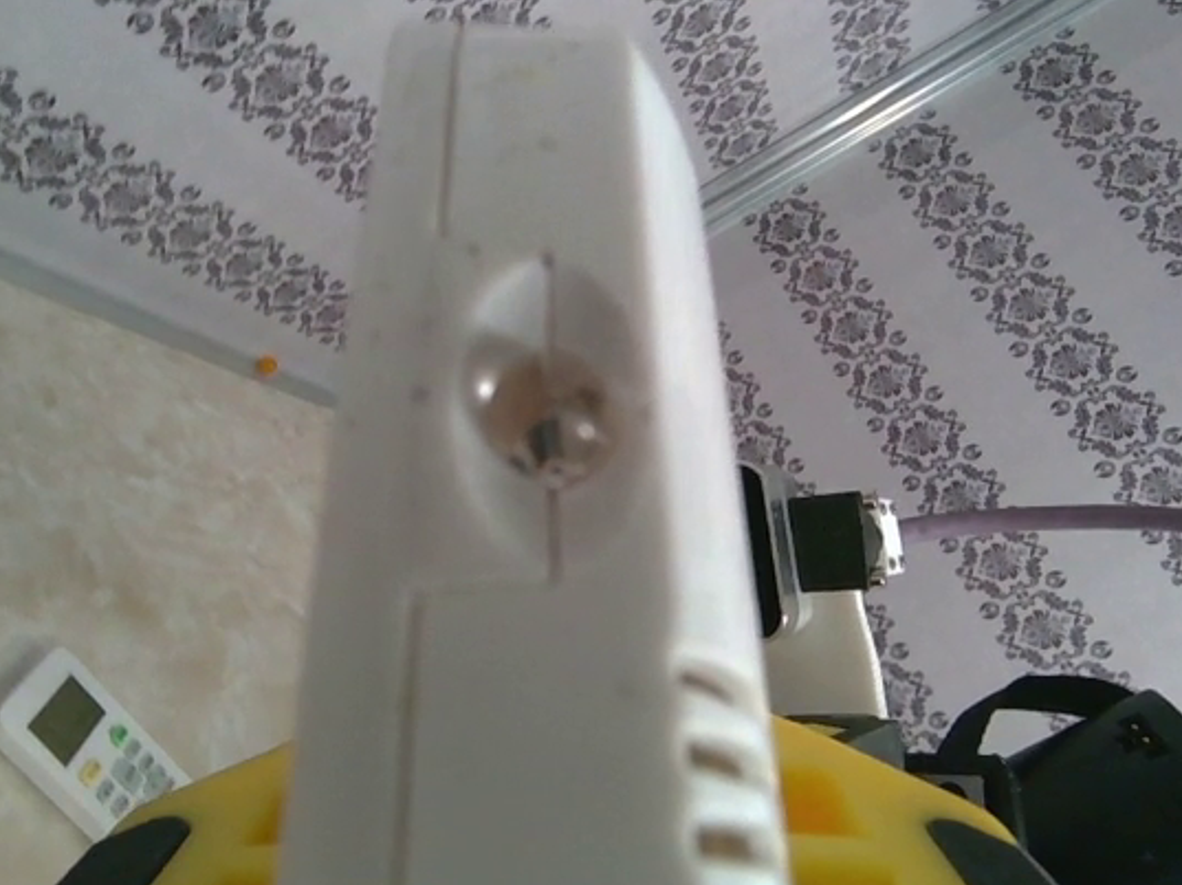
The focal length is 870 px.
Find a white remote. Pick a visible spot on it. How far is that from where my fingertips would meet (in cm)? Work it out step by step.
Where the fingertips would meet: at (552, 726), depth ≈ 9.4 cm
White remote: at (62, 731), depth ≈ 40.2 cm
Forward = object depth - fingertip depth = 40.2 - 9.4 = 30.8 cm
Right of the fingertips ≈ -22.7 cm
Down from the fingertips ≈ 11.7 cm
Distance = √(forward² + right² + down²) = √(30.8² + (-22.7)² + 11.7²) = 40.0 cm
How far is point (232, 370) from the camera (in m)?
0.76
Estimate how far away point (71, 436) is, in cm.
52.6
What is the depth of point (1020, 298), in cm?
75.0
